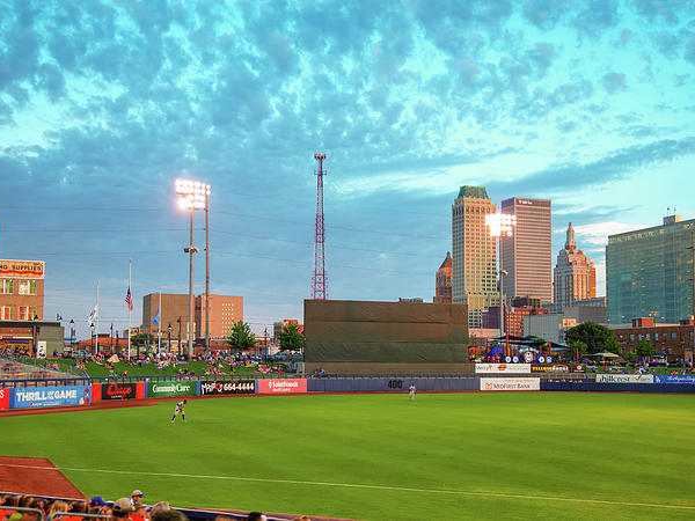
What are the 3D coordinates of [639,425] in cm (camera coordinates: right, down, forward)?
(1487, 840, 3642)

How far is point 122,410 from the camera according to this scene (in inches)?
1733

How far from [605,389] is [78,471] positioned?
54.7 metres

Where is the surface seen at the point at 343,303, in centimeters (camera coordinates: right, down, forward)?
(-38, 408, 6694)

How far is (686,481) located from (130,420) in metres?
27.3

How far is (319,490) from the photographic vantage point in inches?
784

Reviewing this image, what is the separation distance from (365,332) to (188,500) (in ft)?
160

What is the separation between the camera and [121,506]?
8.40 meters

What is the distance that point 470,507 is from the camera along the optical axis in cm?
1782

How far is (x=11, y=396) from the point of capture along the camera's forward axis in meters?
43.3

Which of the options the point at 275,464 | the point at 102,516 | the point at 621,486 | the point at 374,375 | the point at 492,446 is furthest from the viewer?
the point at 374,375

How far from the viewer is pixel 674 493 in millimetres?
19511

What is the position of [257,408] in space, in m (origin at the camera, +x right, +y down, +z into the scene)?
(-5.78, 9.53, 46.07)

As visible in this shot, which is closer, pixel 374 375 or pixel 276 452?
pixel 276 452

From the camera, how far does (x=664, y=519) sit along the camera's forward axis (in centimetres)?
1666

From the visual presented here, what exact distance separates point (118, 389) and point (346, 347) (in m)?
22.3

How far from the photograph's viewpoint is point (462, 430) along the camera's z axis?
112 ft

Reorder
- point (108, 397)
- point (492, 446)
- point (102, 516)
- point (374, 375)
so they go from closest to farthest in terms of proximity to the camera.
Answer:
1. point (102, 516)
2. point (492, 446)
3. point (108, 397)
4. point (374, 375)

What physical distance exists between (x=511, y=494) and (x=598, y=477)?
13.3ft

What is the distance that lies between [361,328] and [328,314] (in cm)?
344

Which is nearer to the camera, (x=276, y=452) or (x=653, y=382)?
(x=276, y=452)

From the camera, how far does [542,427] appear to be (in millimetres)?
35247

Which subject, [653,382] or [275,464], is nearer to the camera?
[275,464]
